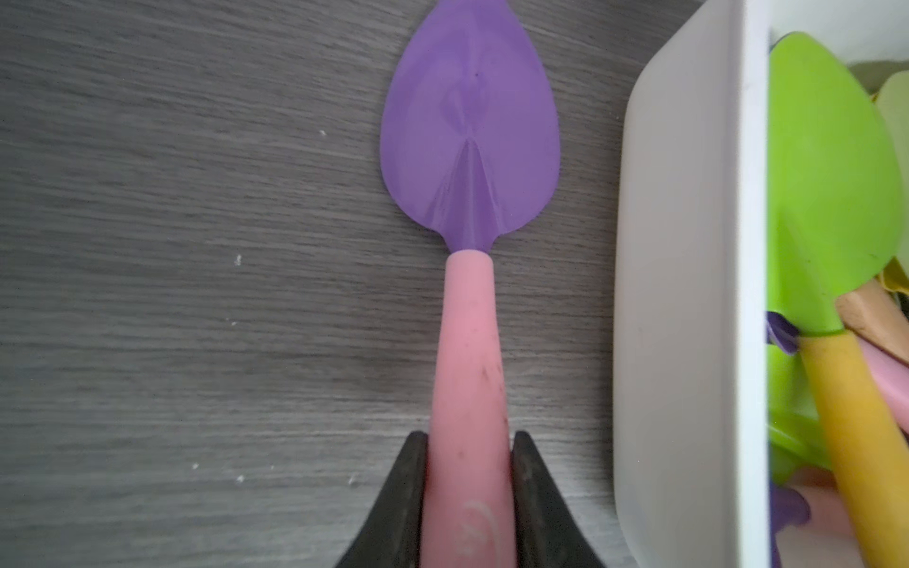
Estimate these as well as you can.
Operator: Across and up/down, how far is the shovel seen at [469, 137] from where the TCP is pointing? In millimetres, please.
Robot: 2 millimetres to the right, then 78 millimetres up
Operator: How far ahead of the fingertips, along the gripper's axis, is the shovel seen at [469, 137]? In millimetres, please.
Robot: around 58 millimetres
